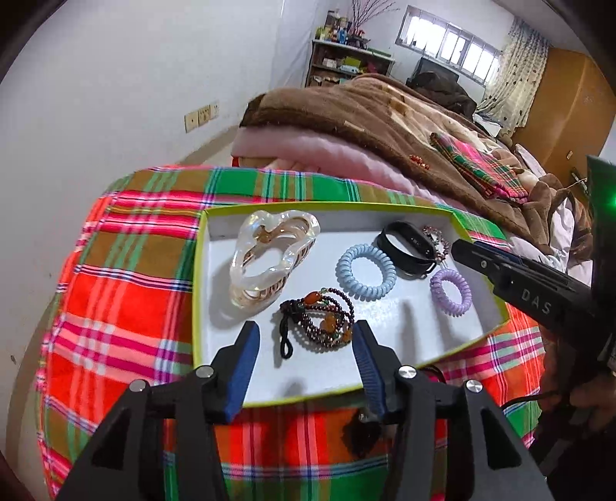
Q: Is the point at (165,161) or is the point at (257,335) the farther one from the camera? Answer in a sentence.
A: I'd go with the point at (165,161).
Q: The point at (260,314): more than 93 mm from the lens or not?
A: yes
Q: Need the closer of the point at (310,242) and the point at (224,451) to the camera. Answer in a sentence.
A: The point at (224,451) is nearer.
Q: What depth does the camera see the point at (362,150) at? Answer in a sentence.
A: I'd say 382 mm.
